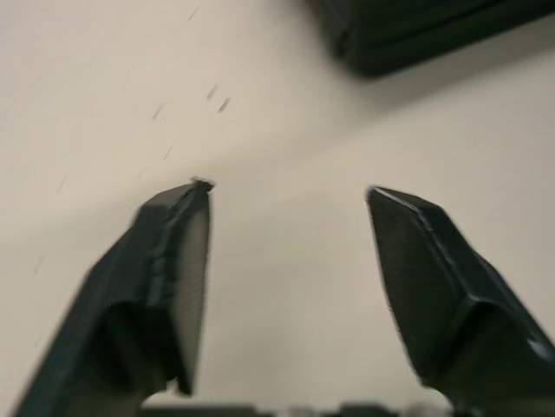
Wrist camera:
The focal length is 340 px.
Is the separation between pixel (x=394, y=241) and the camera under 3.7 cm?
no
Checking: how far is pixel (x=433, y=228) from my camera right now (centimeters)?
7
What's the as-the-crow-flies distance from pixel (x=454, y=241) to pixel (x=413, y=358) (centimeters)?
3
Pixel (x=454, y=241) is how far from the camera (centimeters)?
7
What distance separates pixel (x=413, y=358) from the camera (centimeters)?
8
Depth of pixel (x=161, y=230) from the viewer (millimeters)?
64
